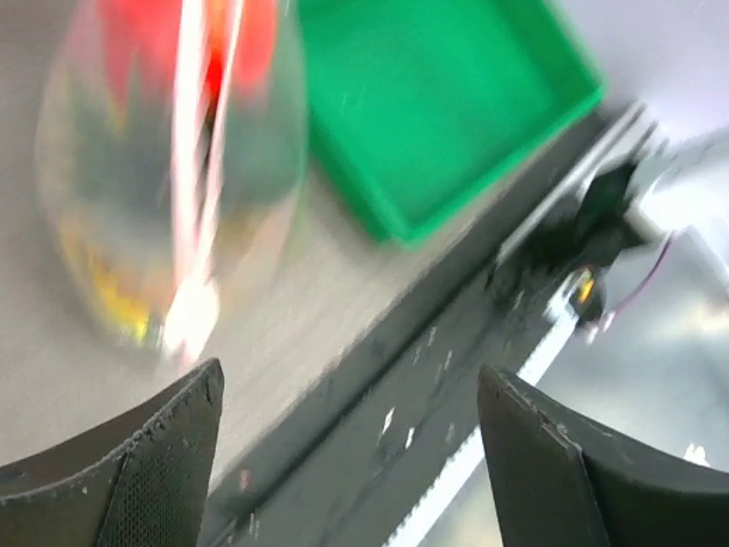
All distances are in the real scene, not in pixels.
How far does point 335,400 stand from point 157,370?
0.500ft

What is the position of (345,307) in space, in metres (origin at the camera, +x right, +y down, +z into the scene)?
(-0.017, 0.031, 0.501)

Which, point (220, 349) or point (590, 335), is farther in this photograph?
point (590, 335)

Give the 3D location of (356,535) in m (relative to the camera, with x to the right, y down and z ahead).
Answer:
(-0.007, 0.221, 0.453)

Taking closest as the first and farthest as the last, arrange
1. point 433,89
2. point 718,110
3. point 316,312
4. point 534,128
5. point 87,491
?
point 87,491
point 316,312
point 433,89
point 534,128
point 718,110

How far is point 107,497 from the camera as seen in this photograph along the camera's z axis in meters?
0.072

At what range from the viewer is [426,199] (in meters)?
0.566

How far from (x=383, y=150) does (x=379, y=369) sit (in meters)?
0.217

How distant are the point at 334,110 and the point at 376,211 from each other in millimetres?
121

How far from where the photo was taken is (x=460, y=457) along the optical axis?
516 mm

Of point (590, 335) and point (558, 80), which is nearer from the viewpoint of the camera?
point (590, 335)

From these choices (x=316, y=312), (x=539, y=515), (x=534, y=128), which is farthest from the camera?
(x=534, y=128)

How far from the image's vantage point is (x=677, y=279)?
732mm

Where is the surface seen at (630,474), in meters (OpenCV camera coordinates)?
(0.035, 0.026, 0.070)

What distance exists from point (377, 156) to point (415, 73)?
4.62 inches

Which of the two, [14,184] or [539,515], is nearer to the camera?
[539,515]

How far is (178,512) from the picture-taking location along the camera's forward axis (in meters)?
0.099

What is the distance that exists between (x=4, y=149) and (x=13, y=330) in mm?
134

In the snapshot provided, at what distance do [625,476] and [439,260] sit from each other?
50.1 cm

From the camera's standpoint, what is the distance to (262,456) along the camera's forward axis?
442mm

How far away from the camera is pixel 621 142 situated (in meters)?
0.741

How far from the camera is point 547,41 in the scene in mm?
674

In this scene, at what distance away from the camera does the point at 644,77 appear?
0.759m
